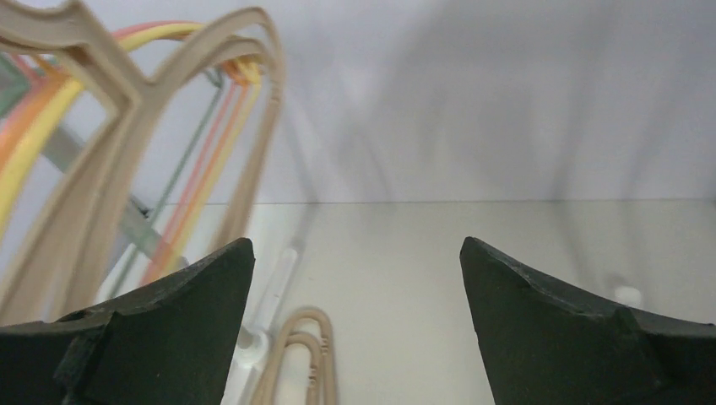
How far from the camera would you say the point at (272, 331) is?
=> Approximately 0.58 m.
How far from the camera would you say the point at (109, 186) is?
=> Approximately 0.20 m.
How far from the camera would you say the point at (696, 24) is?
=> Approximately 0.42 m.
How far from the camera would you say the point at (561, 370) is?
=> Approximately 0.08 m.
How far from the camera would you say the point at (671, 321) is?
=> Approximately 0.07 m.
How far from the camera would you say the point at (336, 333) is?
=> Approximately 0.56 m.
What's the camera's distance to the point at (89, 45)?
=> Approximately 0.18 m.
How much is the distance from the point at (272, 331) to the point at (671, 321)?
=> Approximately 0.58 m.
